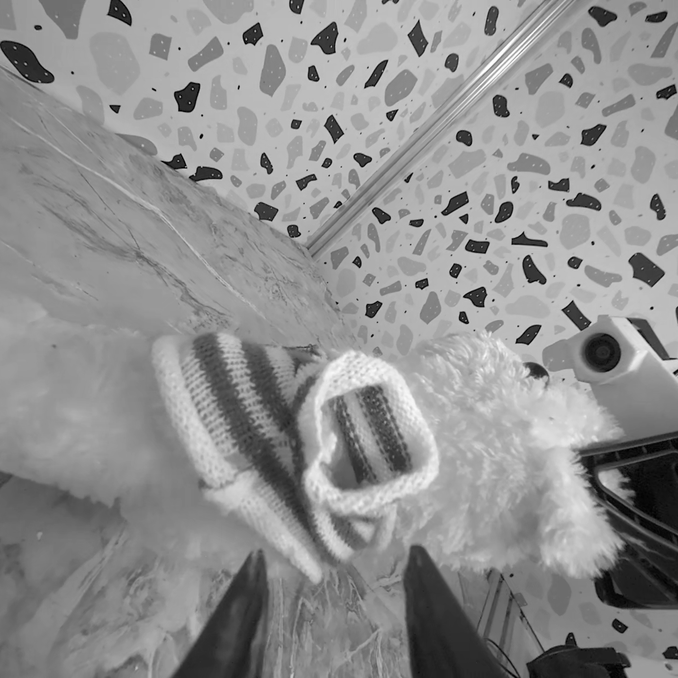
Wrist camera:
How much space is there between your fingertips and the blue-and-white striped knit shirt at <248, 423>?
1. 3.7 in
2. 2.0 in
2
